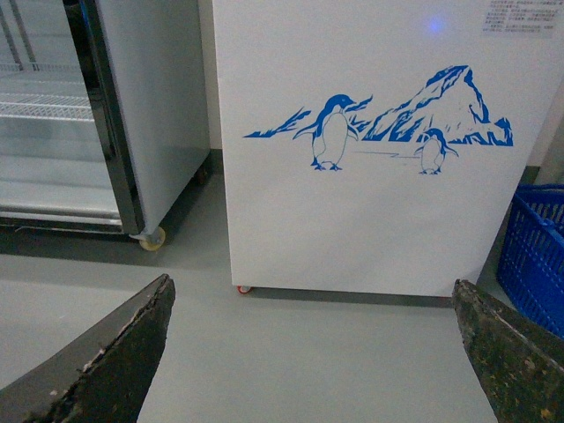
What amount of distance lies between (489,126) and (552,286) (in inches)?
13.60

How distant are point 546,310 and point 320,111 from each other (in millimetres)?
572

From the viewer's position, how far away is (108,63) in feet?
1.934

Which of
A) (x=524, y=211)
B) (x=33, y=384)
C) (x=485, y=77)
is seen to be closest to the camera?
(x=33, y=384)

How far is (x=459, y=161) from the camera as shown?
21.76 inches

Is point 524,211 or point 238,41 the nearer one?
point 238,41

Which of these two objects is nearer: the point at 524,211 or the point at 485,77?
the point at 485,77

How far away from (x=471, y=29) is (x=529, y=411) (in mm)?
530

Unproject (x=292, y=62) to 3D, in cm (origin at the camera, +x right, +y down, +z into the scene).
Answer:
(1.5, -22.7, 51.5)

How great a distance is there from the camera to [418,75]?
0.498m

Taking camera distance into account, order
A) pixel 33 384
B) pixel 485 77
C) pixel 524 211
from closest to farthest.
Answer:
1. pixel 33 384
2. pixel 485 77
3. pixel 524 211

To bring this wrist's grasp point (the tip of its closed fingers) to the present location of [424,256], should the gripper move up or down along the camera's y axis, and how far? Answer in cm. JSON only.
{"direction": "down", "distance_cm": 5.2}

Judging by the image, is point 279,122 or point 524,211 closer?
point 279,122

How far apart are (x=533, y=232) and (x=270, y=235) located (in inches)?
20.53

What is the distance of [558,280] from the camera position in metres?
0.628

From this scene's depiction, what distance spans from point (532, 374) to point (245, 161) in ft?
1.772

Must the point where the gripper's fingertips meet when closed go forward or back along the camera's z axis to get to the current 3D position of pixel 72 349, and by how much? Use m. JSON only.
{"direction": "back", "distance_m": 0.034}

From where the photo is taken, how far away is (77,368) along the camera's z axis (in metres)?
0.064

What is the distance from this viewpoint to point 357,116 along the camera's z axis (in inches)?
20.96

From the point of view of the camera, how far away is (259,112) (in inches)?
21.38

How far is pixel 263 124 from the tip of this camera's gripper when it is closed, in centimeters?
48.0

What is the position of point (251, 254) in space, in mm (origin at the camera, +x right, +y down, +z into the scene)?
(-59, 73, 687)

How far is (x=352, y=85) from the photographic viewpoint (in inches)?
20.15

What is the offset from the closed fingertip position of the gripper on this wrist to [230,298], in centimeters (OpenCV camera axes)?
(-12.3, 15.9, 67.5)

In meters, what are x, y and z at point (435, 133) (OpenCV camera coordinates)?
(0.235, -0.127, 0.534)

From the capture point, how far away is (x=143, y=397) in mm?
85

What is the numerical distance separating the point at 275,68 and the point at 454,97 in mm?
265
